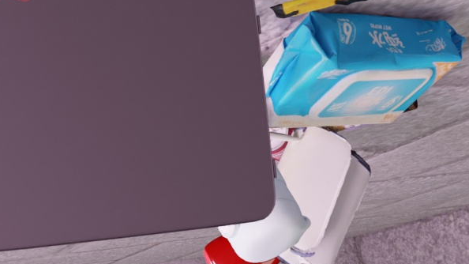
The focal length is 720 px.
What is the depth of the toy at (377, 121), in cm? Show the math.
Edge pixels: (345, 124), (399, 116)
Physical span ≈ 7.2 cm
Apparent span = sqrt((399 - 345)^2 + (124 - 116)^2) = 55 px
Depth = focal length * physical span / apparent span = 720 * 7.2 / 55 = 94.3 cm
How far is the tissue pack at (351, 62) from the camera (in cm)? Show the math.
Edge pixels: (264, 65), (461, 60)
Physical span ≈ 18.8 cm
Apparent span = sqrt((461 - 264)^2 + (65 - 60)^2) = 197 px
Depth = focal length * physical span / apparent span = 720 * 18.8 / 197 = 68.7 cm
